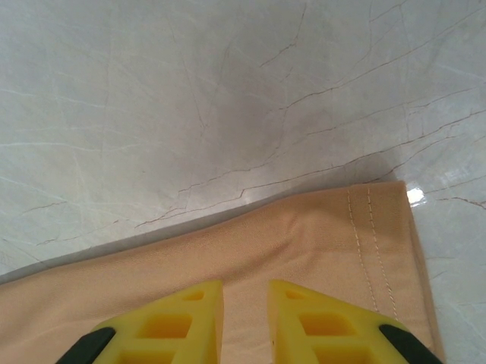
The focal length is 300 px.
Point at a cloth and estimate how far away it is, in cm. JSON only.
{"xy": [345, 243], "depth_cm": 11.4}
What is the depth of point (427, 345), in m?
0.130
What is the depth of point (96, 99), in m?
0.108
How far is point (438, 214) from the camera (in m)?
0.109
